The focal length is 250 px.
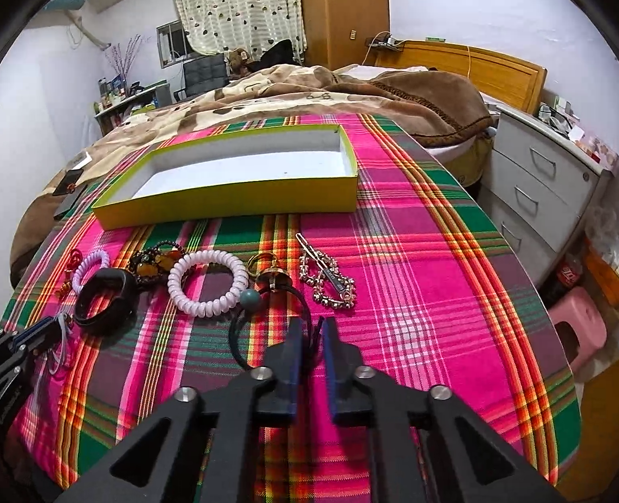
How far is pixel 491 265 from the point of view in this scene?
15.1 cm

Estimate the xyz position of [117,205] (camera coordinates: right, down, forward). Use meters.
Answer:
(-0.191, -0.048, 0.188)

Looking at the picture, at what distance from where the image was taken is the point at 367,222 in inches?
7.48

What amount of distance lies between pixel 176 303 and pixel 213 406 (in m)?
0.09

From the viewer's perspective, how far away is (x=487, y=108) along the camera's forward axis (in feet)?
1.88

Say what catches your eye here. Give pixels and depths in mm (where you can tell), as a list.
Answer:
- rhinestone clip [328, 274]: 147 mm
- white coil tie [207, 282]
- black cord [235, 334]
- pink stool [581, 326]

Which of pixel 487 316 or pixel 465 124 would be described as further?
pixel 465 124

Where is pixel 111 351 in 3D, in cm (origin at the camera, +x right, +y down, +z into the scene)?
(-13.1, 6.4, 11.4)

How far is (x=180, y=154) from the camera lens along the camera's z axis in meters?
0.30

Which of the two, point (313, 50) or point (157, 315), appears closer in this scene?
point (157, 315)

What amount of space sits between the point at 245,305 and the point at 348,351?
0.07 m

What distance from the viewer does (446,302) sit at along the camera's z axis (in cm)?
13.4

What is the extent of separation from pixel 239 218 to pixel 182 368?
0.426ft

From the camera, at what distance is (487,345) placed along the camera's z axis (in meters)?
0.11

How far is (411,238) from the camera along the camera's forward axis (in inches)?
6.91

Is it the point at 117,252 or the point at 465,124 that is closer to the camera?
the point at 117,252

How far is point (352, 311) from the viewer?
0.14 m

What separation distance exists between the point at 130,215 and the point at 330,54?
80.69 inches
